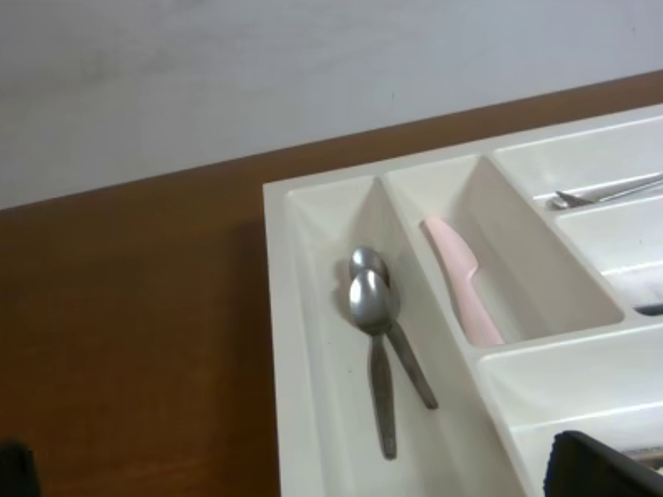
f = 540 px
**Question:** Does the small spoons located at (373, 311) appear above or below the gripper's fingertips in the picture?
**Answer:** above

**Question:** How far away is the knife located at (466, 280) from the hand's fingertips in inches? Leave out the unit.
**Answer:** 11.8

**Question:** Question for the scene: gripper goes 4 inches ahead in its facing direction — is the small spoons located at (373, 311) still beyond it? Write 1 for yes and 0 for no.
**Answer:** 1

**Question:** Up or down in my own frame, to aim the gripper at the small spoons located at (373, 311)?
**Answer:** down

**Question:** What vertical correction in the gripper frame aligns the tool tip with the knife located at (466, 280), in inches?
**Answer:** down by 3.7

